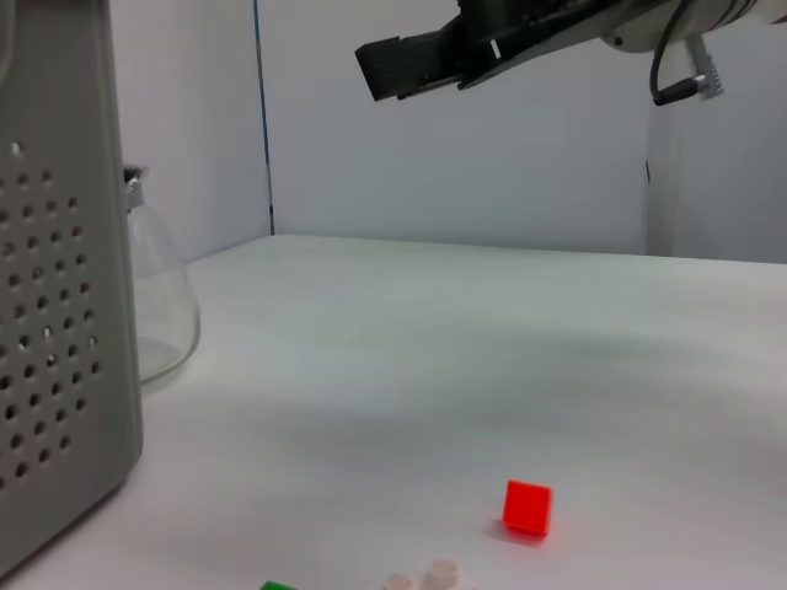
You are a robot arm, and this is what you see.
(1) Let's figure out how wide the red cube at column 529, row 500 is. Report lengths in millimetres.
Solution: About 16mm.
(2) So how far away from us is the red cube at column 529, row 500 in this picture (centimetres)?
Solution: About 27.5cm.
